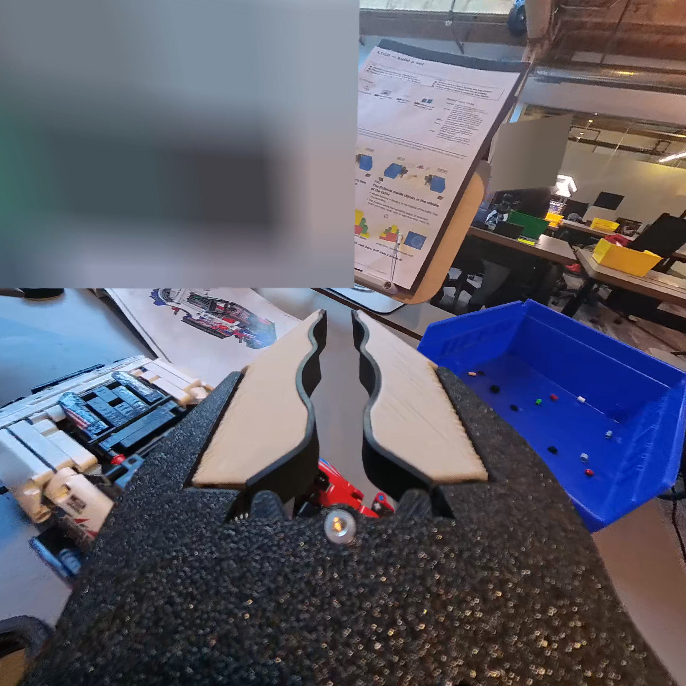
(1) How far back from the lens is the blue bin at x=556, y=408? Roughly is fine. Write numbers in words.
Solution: forty-one centimetres
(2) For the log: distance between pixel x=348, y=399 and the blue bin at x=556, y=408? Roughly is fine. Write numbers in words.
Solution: thirty-one centimetres
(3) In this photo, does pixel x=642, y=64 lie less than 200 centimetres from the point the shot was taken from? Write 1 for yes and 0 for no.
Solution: 0
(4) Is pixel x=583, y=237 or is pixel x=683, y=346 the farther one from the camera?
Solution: pixel x=583, y=237
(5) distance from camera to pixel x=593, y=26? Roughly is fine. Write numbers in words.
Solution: four hundred twenty-eight centimetres
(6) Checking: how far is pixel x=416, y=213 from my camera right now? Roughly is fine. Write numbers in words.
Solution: forty-eight centimetres
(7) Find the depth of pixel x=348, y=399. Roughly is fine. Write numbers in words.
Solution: thirty-four centimetres
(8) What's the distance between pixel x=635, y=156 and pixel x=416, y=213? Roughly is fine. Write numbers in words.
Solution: six hundred fifty-eight centimetres
